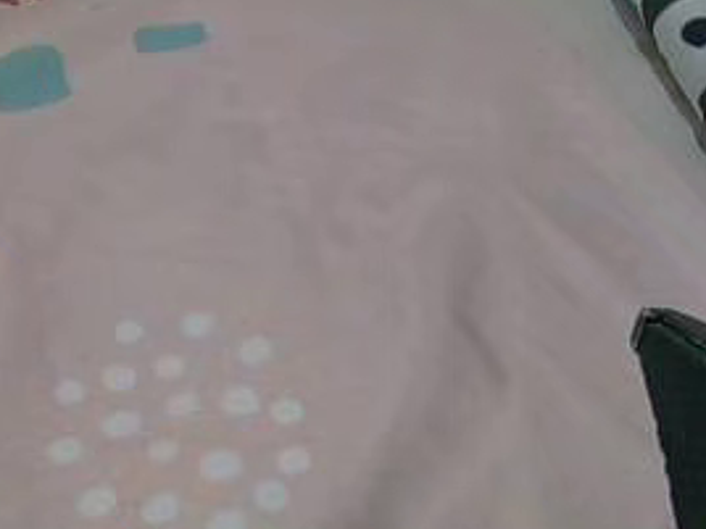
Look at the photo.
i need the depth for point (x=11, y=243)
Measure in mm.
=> 234 mm.
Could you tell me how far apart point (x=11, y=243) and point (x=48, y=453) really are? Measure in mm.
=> 54 mm.
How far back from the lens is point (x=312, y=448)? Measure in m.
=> 0.224 m.
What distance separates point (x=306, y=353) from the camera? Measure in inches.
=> 9.4 in.
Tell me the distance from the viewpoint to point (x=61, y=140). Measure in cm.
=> 26.4 cm.
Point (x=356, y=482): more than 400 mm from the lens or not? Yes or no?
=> No.
